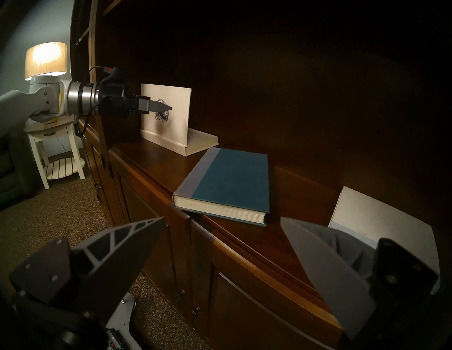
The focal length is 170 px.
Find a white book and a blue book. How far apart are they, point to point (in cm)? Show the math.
White book: at (176, 102), depth ≈ 45.4 cm
Blue book: at (231, 181), depth ≈ 33.4 cm
Difference across the image ≈ 25.2 cm
Depth difference = 45.4 - 33.4 = 12.0 cm
Straight-line distance = √(difference across the image² + depth difference²) = √(25.2² + 12.0²) = 27.9 cm
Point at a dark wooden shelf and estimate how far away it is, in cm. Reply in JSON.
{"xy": [159, 165], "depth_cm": 43.1}
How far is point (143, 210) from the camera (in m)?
0.443
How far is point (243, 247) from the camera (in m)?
0.249
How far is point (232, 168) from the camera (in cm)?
38.2
